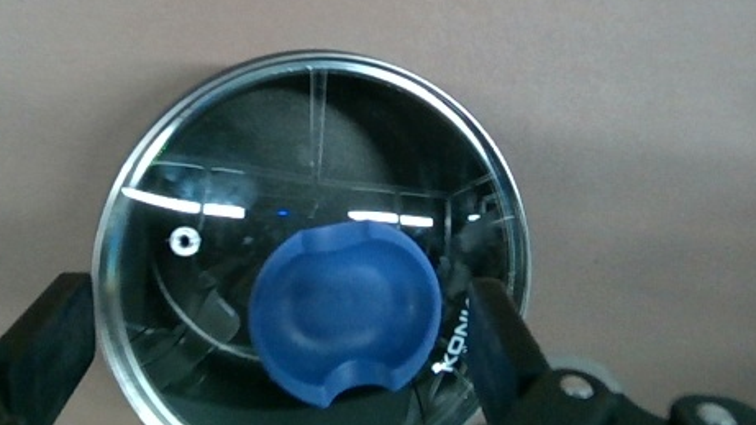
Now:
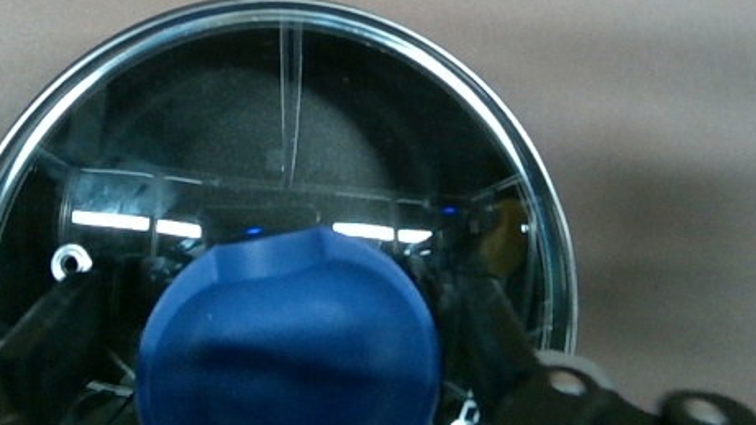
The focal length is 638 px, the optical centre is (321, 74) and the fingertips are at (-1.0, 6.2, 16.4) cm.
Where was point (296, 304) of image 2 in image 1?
[352, 269]
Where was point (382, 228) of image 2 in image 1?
[389, 215]
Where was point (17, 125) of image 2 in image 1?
[139, 146]
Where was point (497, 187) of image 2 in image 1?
[475, 183]
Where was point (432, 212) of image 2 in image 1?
[426, 202]
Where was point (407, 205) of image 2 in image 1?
[407, 197]
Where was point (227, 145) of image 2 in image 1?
[266, 147]
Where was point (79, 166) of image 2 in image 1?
[166, 166]
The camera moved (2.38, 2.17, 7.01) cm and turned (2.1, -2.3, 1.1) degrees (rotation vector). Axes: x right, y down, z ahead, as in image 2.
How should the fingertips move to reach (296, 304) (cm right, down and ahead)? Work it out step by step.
Same point in image 1: (352, 269)
Lens distortion: small
With the camera's turn undone = (352, 269) rotated by (-2.1, 2.3, -1.1) degrees = (382, 295)
Disparity in x = 382 − 296 = 86 px
Pixels from centre = 382 − 321 = 61 px
Depth = (focal length × move right − pixels from centre × move ahead) ÷ disparity = (638 × 2.38 − 61 × 7.01) ÷ 86 = (1518.44 − 427.61) ÷ 86 = 1090.83 ÷ 86 = 12.7 cm
Right of the camera = (x − centre x) × depth ÷ focal length = (296 − 321) × 12.7 ÷ 638 = -0.5 cm
Down from the camera = (y − centre y) × depth ÷ focal length = (304 − 74) × 12.7 ÷ 638 = 4.6 cm
Offset = (right, down, depth) − fingertips = (-0.5, 4.6, 12.7) − (-1.0, 6.2, 16.4) = (0.5, -1.6, -3.7) cm
Would closing now pinch that exact spot? no
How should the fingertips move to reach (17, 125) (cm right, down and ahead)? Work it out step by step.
Same point in image 1: (139, 146)
Lens distortion: small
With the camera's turn undone = (139, 146) rotated by (-2.1, 2.3, -1.1) degrees = (167, 172)
Disparity in x = 167 − 17 = 150 px
Pixels from centre = 167 − 321 = -154 px
Depth = (focal length × move right − pixels from centre × move ahead) ÷ disparity = (638 × 2.38 − (-154) × 7.01) ÷ 150 = (1518.44 − (-1079.54)) ÷ 150 = 2597.98 ÷ 150 = 17.3 cm
Right of the camera = (x − centre x) × depth ÷ focal length = (17 − 321) × 17.3 ÷ 638 = -8.2 cm
Down from the camera = (y − centre y) × depth ÷ focal length = (125 − 74) × 17.3 ÷ 638 = 1.4 cm
Offset = (right, down, depth) − fingertips = (-8.2, 1.4, 17.3) − (-1.0, 6.2, 16.4) = (-7.2, -4.8, 0.9) cm
Would closing now pinch that exact spot? no
